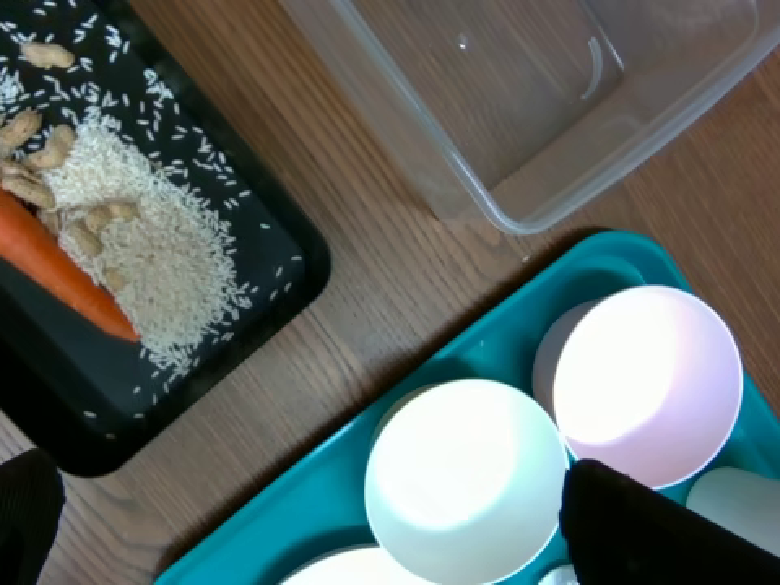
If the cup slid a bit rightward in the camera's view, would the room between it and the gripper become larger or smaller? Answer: larger
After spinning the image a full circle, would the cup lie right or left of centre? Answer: right
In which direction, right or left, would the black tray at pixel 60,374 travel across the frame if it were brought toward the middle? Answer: right
